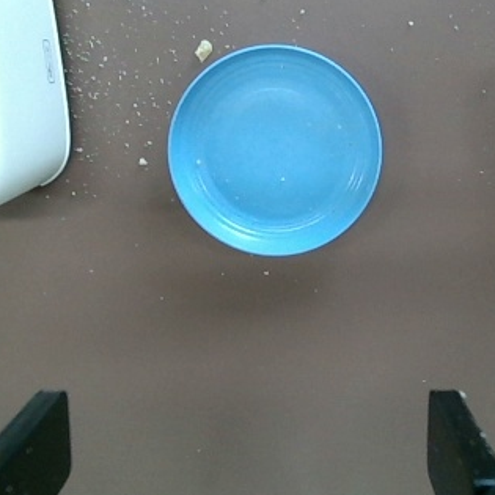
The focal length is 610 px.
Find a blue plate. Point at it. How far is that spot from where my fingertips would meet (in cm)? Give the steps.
Where the fingertips would meet: pixel (251, 403), depth ≈ 16.4 cm
Blue plate: pixel (275, 139), depth ≈ 58.0 cm
Ahead = object depth − fingertip depth = 58.0 − 16.4 = 41.6 cm
Right of the fingertips ≈ -0.3 cm
Down from the fingertips ≈ -9.5 cm
Total distance = √(ahead² + right² + down²) = √(41.6² + (-0.3)² + (-9.5)²) = 42.7 cm
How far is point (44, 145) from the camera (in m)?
0.513
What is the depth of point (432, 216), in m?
0.603
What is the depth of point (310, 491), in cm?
66.6
